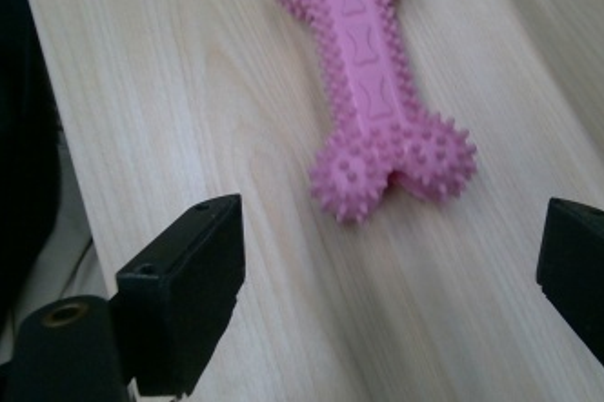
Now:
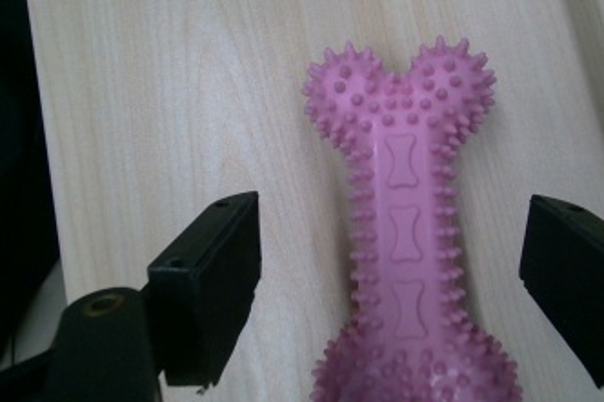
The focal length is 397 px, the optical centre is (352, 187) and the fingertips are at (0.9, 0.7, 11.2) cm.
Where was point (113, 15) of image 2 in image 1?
out of view
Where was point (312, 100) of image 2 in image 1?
out of view
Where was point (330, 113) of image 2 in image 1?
out of view
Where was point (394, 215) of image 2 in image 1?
[351, 32]
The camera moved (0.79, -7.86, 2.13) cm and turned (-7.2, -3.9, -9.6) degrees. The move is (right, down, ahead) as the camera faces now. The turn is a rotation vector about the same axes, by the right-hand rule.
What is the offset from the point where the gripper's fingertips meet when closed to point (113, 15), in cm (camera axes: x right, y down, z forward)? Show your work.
In image 1: out of view, so can't triangulate
Depth by eye ≈ 15.3 cm
Right of the camera = (x - centre x) · depth / focal length = (113 - 352) · 15.3 / 397 = -9.2 cm
Down from the camera = (y - centre y) · depth / focal length = (15 - 187) · 15.3 / 397 = -6.6 cm
From the fingertips = (right, down, depth) - fingertips = (-9.2, -6.6, 15.3) - (0.9, 0.7, 11.2) = (-10.1, -7.3, 4.1) cm
Between the fingers? no
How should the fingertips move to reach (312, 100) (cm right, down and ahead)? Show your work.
In image 1: out of view, so can't triangulate
Depth by eye ≈ 12.0 cm
Right of the camera = (x - centre x) · depth / focal length = (312 - 352) · 12.0 / 397 = -1.2 cm
Down from the camera = (y - centre y) · depth / focal length = (100 - 187) · 12.0 / 397 = -2.6 cm
From the fingertips = (right, down, depth) - fingertips = (-1.2, -2.6, 12.0) - (0.9, 0.7, 11.2) = (-2.1, -3.3, 0.8) cm
Between the fingers? no
